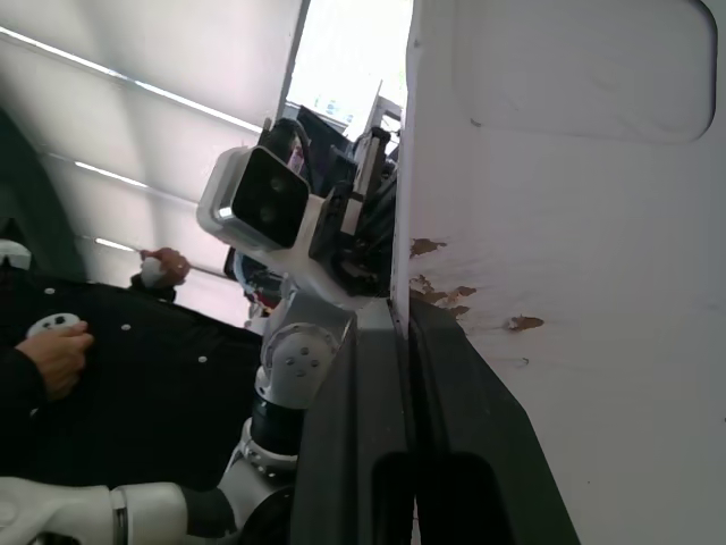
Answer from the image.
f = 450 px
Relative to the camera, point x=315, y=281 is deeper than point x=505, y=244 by 0.097 m.
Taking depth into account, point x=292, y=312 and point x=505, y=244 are 0.185 m apart.
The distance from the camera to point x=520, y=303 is 0.121 m.
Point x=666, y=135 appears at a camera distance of 0.139 m.
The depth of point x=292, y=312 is 0.286 m.
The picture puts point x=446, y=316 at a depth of 0.083 m.
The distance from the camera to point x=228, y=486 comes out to 0.343 m.
